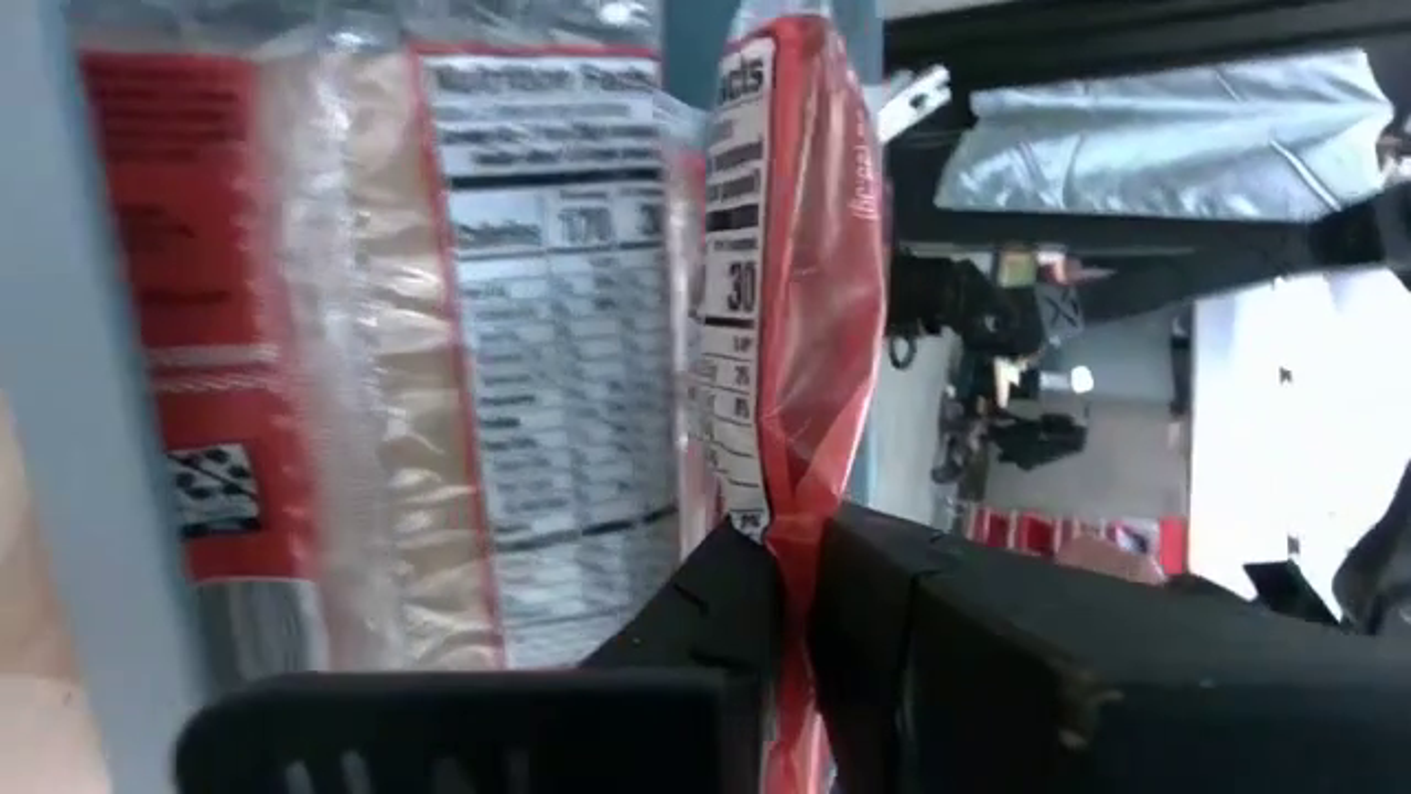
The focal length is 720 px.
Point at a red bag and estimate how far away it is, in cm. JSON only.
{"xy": [790, 283], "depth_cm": 8.8}
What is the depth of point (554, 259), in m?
0.120
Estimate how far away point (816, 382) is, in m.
0.089
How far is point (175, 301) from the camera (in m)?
0.107
